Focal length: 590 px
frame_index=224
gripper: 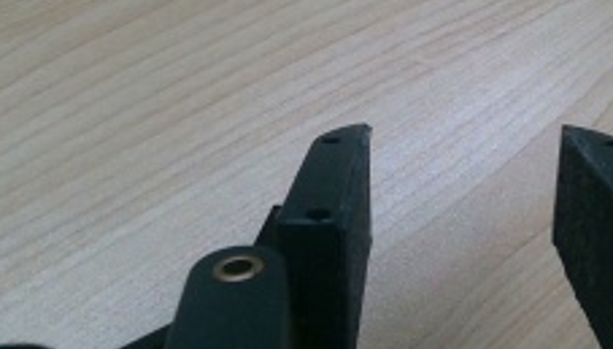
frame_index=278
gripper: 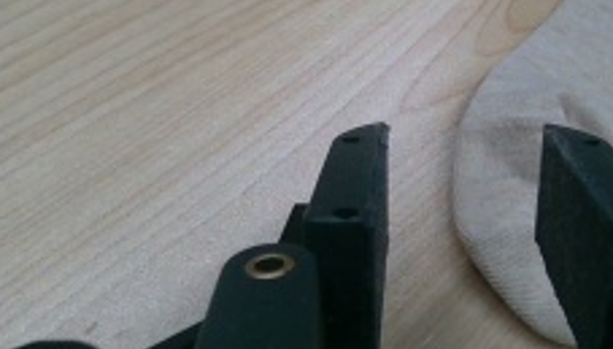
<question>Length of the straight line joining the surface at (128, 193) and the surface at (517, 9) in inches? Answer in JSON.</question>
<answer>{"result_in": 4.8}</answer>
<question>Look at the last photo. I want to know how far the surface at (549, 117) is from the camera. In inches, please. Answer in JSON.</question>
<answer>{"result_in": 5.4}</answer>
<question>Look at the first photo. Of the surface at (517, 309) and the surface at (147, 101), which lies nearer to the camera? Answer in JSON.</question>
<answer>{"result": "surface at (517, 309)"}</answer>
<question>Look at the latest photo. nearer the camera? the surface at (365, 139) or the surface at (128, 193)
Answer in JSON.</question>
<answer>{"result": "surface at (365, 139)"}</answer>
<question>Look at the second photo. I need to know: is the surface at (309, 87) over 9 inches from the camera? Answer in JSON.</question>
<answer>{"result": false}</answer>
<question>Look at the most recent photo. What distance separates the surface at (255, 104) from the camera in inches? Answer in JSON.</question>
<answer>{"result_in": 6.3}</answer>
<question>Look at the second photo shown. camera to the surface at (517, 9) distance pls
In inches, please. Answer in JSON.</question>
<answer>{"result_in": 6.8}</answer>
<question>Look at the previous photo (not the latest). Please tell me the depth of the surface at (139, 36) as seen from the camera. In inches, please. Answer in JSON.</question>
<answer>{"result_in": 7.3}</answer>
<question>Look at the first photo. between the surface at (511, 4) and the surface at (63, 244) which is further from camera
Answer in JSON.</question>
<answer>{"result": "surface at (511, 4)"}</answer>
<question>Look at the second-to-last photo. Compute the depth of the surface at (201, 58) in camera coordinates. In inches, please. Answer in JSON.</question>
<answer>{"result_in": 7.0}</answer>
